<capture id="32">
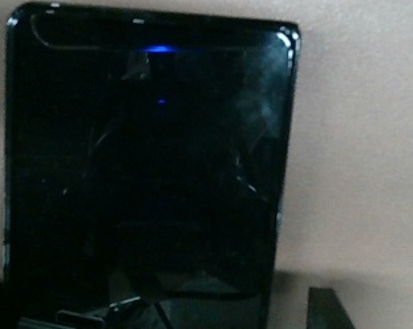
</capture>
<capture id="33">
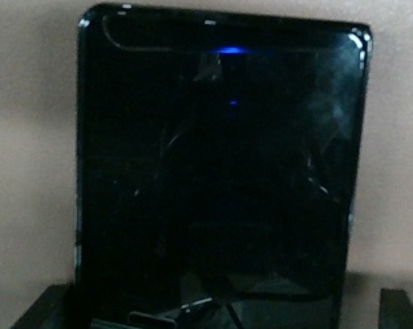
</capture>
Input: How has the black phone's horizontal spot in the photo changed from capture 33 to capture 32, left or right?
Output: left
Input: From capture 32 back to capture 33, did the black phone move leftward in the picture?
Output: no
